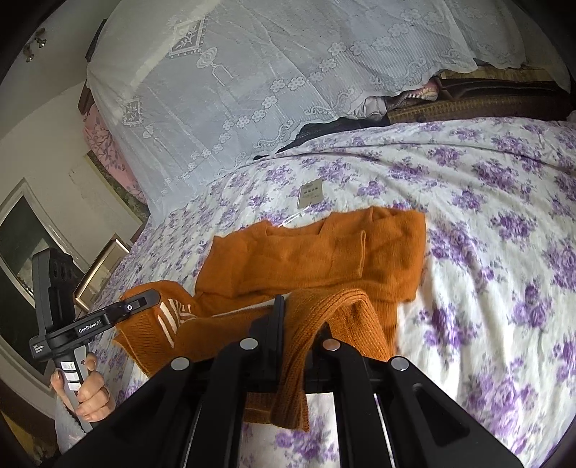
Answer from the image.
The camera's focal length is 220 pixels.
[request] Please tell me whether point [383, 160] or point [343, 391] is farther from the camera.
[reply] point [383, 160]
[request] How far is point [137, 125] from where the picture was taken, in cm? A rough figure will do. Leave out the unit.
[reply] 73
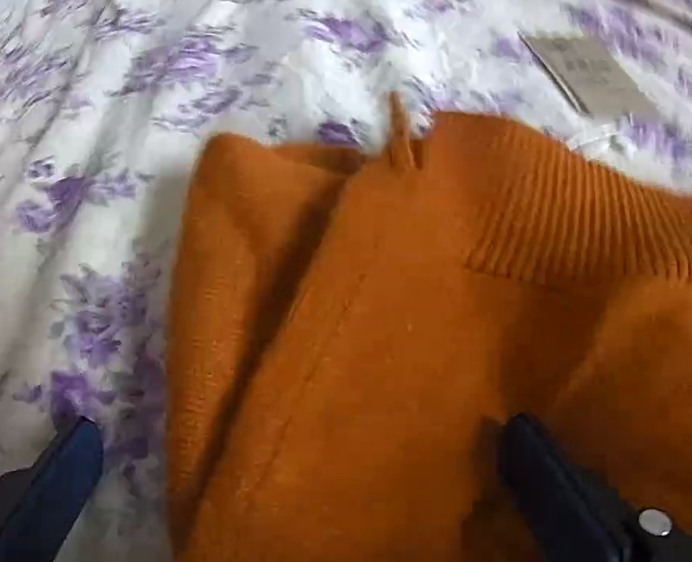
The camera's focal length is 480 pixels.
[request] Please tell me whether point [282, 5] or point [539, 284] is farther from the camera.
[reply] point [282, 5]
[request] How far is point [374, 225] from where the picture was taken, in cm? A rough figure will do. Leave out the unit.
[reply] 12
